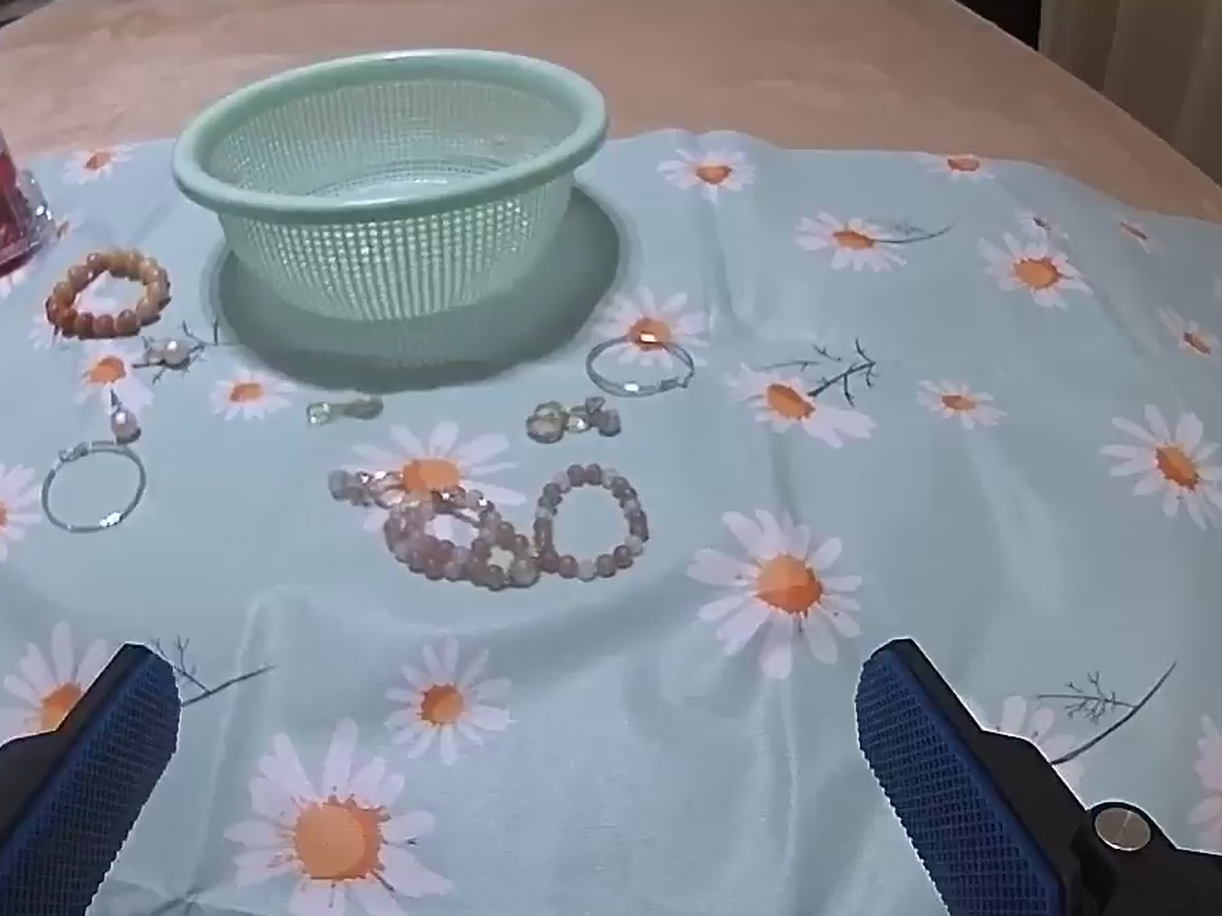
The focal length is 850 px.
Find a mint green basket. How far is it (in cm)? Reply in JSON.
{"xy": [353, 229], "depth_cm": 32.9}
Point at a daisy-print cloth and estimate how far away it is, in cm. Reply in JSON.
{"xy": [558, 842], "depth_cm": 21.5}
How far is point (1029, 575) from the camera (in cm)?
25.2
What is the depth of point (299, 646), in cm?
25.9
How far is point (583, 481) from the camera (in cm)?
30.5
